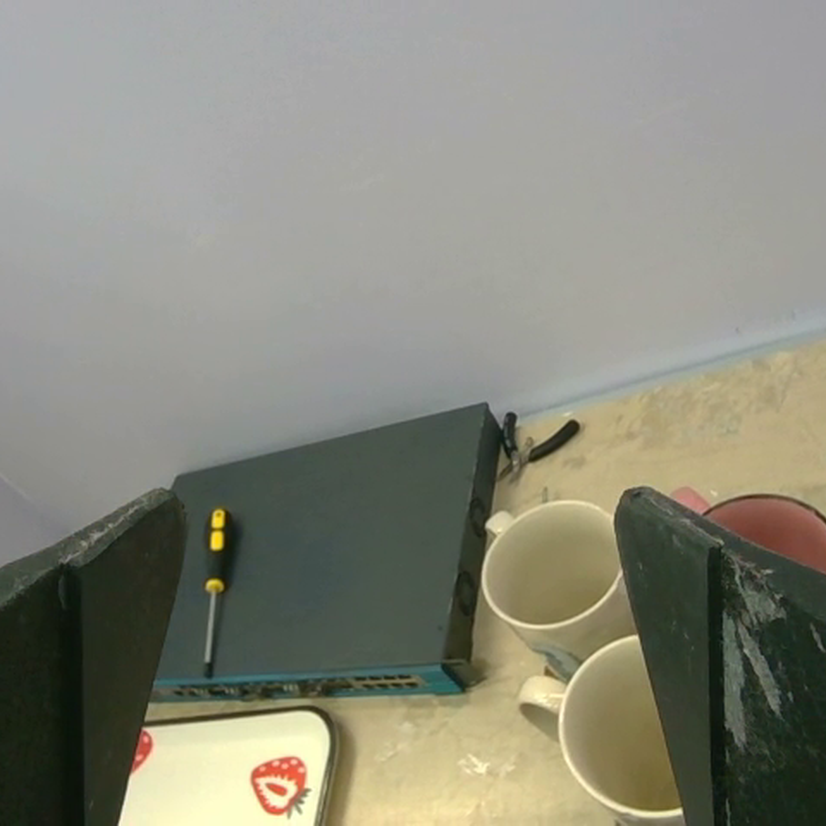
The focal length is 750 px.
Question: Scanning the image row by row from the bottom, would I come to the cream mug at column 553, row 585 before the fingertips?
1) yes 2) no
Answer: 1)

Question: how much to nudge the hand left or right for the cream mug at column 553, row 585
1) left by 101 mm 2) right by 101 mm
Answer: 2)

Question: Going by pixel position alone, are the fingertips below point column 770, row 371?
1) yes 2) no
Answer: 1)

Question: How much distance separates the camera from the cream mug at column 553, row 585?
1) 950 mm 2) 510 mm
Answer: 2)

